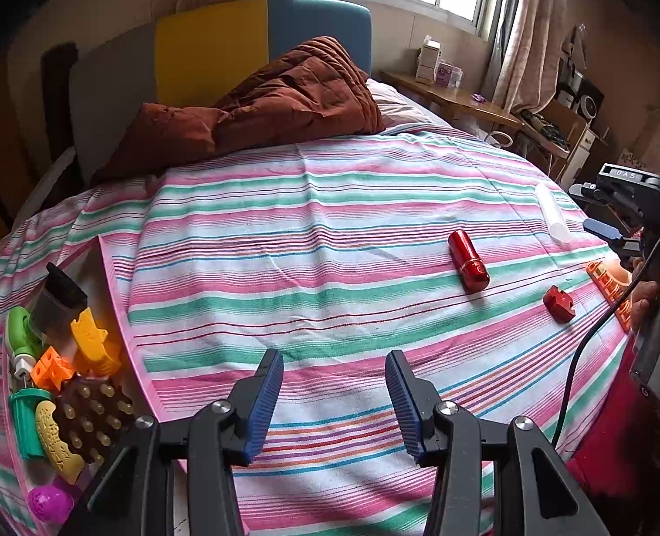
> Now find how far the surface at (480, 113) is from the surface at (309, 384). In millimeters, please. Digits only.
1051
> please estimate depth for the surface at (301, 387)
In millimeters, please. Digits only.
164
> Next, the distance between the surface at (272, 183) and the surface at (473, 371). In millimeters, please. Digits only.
293
